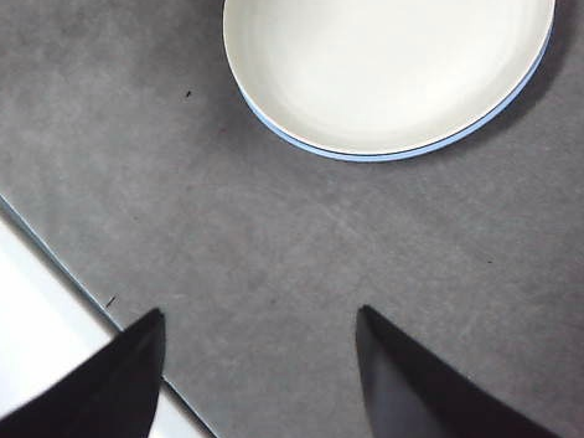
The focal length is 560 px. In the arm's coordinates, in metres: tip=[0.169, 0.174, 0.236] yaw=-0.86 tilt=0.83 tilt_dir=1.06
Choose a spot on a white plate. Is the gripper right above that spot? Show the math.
White plate: at (387, 19)
Spot straight below the gripper: (390, 387)
Offset right in the image ≈ 0.019 m
Offset up in the image ≈ 0.229 m
Image right, in the arm's axes = (cos(yaw), sin(yaw)) = (cos(-0.86), sin(-0.86)) = (0.652, -0.758)
Image up, in the arm's axes = (-sin(yaw), cos(yaw)) = (0.758, 0.652)
Move = offset right · image right + offset up · image up = 0.019 · (0.652, -0.758) + 0.229 · (0.758, 0.652) = (0.186, 0.135) m
New position = tip + move = (0.169, 0.174) + (0.186, 0.135) = (0.355, 0.309) m
Length of the move = √(0.186² + 0.135²) = 0.230 m
Lined up (within 0.02 m)? 0.230 ≥ 0.02, so no
